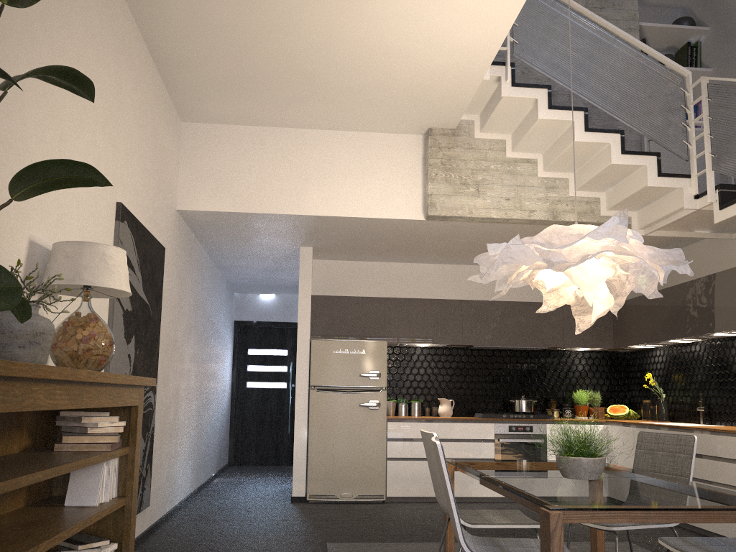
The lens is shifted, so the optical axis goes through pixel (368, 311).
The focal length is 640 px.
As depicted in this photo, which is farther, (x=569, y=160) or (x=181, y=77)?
(x=569, y=160)

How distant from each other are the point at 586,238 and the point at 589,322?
43 centimetres

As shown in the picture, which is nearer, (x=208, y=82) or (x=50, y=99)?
(x=50, y=99)

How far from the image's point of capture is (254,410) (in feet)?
33.3

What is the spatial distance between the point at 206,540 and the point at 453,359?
3780mm

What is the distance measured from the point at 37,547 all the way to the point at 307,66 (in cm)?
383

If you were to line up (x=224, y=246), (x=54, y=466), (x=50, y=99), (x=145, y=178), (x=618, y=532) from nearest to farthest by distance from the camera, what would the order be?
(x=54, y=466), (x=50, y=99), (x=145, y=178), (x=618, y=532), (x=224, y=246)

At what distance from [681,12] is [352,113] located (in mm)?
4079

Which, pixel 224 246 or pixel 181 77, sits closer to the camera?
pixel 181 77

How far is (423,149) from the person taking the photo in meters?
5.96

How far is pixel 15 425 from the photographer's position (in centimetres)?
258

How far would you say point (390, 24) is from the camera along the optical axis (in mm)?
4223

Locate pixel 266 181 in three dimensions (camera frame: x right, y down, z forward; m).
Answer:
(-0.92, -1.18, 5.78)

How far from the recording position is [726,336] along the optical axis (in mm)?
5898

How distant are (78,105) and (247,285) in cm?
630

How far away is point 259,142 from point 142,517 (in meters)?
3.34

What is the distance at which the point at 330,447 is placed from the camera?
262 inches

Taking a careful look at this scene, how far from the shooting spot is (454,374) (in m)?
7.60

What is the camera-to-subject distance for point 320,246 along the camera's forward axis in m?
6.95

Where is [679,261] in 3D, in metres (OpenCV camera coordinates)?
(1.46, -0.23, 2.98)

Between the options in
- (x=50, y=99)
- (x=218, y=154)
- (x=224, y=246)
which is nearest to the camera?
(x=50, y=99)

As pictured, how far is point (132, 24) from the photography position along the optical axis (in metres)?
4.18

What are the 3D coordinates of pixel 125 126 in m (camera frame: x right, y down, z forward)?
(-1.56, -1.18, 4.08)
